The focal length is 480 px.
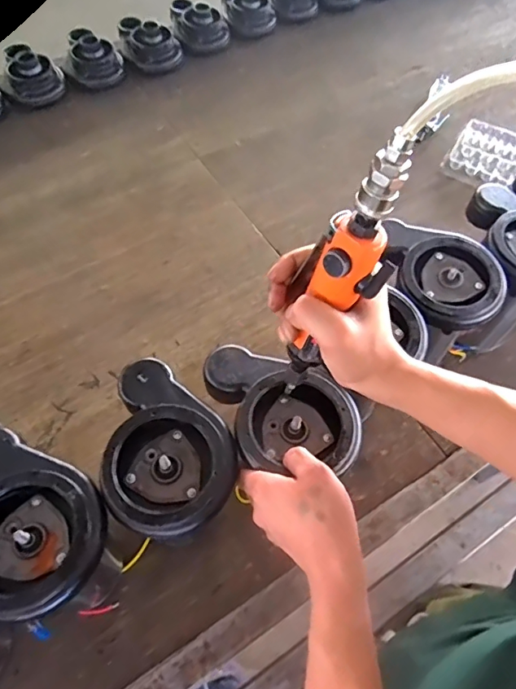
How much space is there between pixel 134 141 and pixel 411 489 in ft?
2.564

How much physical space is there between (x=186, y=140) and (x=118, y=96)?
23.2cm

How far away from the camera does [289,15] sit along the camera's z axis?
1145 millimetres

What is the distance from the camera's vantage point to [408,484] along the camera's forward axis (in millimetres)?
620

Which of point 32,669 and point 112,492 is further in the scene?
point 32,669

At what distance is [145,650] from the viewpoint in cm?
50.4

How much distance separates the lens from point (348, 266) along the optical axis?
1.026 feet

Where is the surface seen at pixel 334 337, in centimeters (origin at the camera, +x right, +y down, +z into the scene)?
(5.4, -0.5, 33.7)

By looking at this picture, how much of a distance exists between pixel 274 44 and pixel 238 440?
1012 mm

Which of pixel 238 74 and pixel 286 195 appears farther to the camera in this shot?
pixel 238 74

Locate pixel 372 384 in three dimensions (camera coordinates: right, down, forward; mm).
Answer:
(87, 31, 367)

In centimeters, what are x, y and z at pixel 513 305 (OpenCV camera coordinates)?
(38.7, -5.9, 72.8)

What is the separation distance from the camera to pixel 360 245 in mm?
306

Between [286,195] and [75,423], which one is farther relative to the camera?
[286,195]

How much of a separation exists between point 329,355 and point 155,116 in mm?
813

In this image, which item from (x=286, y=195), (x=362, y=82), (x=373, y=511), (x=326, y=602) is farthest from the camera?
(x=362, y=82)

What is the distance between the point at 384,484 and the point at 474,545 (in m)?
0.120

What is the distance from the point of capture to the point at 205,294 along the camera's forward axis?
75.2 cm

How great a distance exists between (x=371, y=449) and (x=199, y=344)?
28.7 cm

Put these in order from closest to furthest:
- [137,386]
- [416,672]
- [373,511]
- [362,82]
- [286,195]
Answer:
1. [416,672]
2. [137,386]
3. [373,511]
4. [286,195]
5. [362,82]

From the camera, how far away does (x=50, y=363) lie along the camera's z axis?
690mm

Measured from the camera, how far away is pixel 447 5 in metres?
1.219

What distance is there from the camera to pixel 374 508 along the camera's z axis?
0.599 meters
